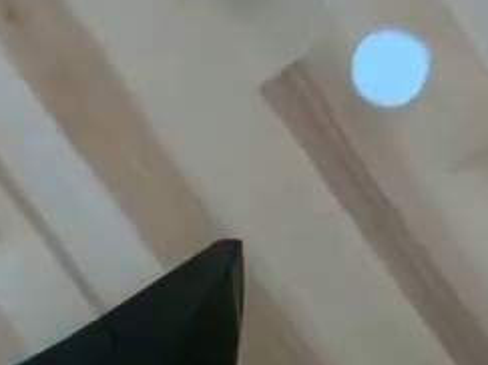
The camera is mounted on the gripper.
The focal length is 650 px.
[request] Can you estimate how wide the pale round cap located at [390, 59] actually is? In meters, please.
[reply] 0.026 metres
